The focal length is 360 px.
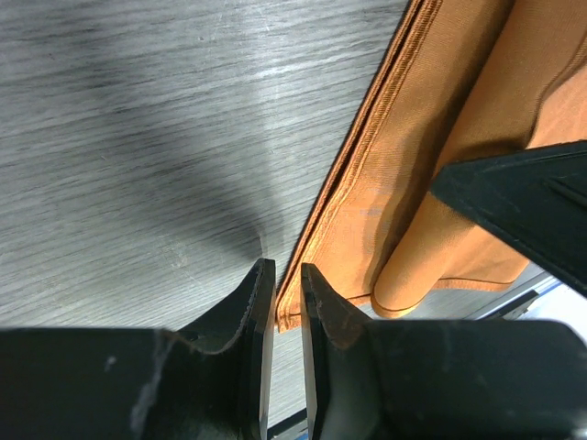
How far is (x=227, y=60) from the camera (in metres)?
0.091

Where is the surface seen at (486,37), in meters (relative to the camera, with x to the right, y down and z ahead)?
(0.068, -0.066, 0.126)

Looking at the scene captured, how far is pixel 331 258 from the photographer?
178mm

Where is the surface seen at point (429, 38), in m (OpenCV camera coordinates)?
(0.044, -0.060, 0.117)

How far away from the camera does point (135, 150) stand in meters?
0.096

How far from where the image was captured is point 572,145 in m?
0.110

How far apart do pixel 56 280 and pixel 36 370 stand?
0.309 ft

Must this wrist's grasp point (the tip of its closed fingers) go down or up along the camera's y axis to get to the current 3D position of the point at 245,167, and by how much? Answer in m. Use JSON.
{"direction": "up", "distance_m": 0.036}

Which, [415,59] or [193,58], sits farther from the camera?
[415,59]

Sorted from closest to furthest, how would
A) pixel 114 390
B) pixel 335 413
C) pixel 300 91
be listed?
pixel 114 390
pixel 335 413
pixel 300 91

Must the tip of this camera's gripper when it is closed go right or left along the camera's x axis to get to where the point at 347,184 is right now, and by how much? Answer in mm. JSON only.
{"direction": "right", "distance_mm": 25}

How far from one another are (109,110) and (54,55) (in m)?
0.015

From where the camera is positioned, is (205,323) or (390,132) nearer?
(205,323)

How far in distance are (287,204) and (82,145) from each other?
0.237 ft

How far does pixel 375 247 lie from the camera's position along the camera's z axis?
189mm

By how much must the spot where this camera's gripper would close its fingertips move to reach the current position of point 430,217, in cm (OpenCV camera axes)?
(6.5, -2.0, 1.3)

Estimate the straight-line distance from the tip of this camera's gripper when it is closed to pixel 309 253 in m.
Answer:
0.020

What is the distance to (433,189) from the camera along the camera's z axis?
0.456 feet

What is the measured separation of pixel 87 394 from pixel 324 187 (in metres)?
0.120

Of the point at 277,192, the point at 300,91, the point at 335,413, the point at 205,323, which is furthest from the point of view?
the point at 277,192

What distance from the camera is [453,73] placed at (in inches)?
5.19

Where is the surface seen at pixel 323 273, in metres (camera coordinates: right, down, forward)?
(0.015, 0.026, 0.184)

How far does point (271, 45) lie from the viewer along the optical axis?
94mm

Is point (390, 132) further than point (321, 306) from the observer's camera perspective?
Yes

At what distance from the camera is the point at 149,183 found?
4.09 inches

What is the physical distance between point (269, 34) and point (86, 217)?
0.233 feet

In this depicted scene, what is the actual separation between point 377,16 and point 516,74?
0.055 meters
